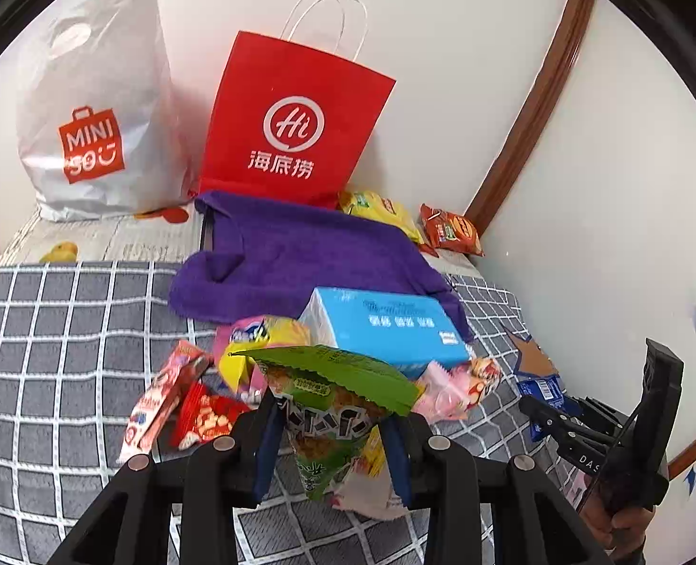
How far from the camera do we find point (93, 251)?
9.53 inches

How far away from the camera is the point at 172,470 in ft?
0.19

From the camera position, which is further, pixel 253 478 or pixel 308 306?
pixel 308 306

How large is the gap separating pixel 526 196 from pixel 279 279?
26.96 inches

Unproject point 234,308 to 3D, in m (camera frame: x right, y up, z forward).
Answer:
(-0.100, -0.022, 0.245)

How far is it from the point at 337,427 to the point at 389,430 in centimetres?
1.8

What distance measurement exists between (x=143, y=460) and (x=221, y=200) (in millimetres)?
380

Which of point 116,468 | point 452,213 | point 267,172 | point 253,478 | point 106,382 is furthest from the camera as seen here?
point 452,213

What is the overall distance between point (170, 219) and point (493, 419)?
0.50m

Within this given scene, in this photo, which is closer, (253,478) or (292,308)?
(253,478)

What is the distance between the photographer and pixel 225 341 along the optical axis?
0.21 m

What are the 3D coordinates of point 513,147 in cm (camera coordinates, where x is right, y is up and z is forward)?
(44.7, 37.5, 63.6)

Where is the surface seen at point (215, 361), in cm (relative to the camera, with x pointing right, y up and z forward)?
(-9.4, -5.5, 18.7)

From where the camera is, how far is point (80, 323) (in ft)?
0.58

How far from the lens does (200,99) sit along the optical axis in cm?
37.1

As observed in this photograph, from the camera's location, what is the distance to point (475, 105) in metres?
0.56

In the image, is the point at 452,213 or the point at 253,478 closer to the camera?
the point at 253,478

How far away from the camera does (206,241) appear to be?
12.31 inches

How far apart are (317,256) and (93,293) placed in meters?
0.28

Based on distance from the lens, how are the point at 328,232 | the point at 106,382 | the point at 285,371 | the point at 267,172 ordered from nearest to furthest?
the point at 285,371 → the point at 106,382 → the point at 267,172 → the point at 328,232

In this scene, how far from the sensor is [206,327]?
242 millimetres

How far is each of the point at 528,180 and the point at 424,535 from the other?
80.2 cm

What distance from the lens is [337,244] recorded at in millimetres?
445
